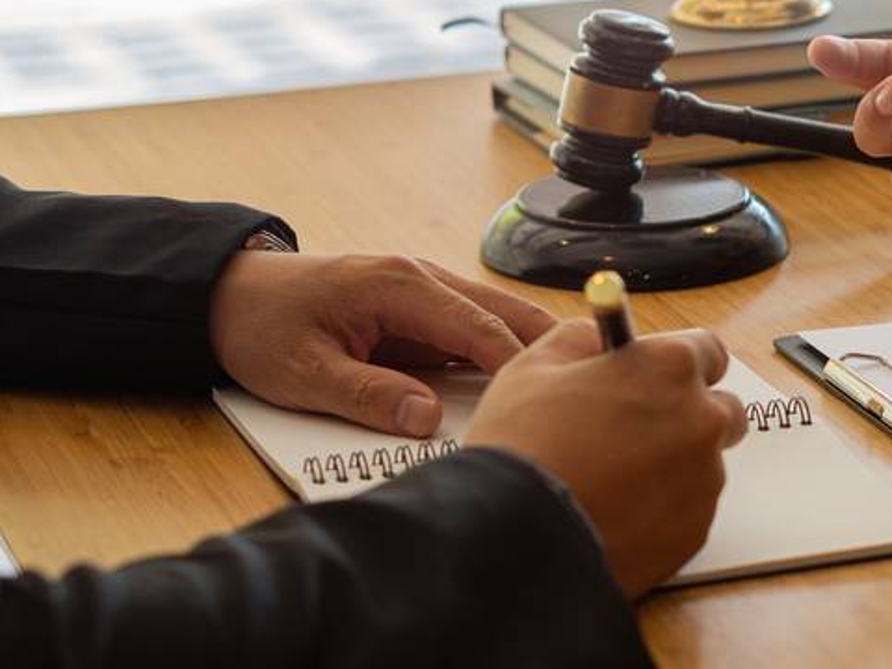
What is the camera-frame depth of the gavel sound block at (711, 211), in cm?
177.3
